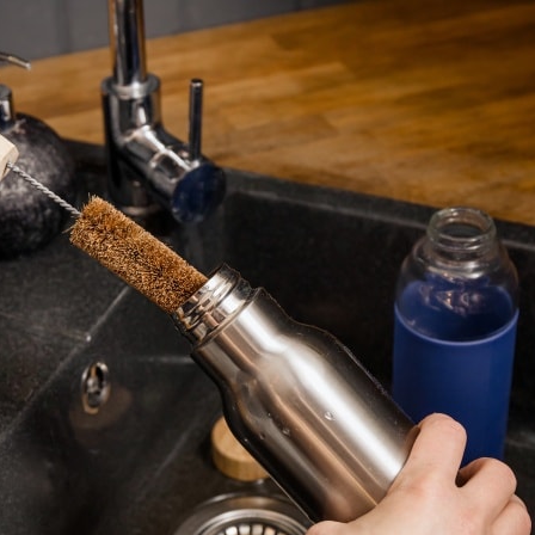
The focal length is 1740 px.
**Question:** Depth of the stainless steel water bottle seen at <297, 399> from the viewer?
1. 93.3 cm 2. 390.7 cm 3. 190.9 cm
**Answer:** 1

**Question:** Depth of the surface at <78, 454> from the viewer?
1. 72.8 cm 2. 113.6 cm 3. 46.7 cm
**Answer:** 2

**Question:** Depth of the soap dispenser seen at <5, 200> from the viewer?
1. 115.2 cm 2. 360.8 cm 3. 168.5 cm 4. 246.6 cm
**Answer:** 1

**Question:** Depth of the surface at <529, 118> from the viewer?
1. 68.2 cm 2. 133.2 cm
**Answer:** 2

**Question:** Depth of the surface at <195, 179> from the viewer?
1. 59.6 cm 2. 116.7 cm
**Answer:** 2

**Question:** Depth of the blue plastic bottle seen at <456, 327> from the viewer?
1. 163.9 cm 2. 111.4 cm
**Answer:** 2

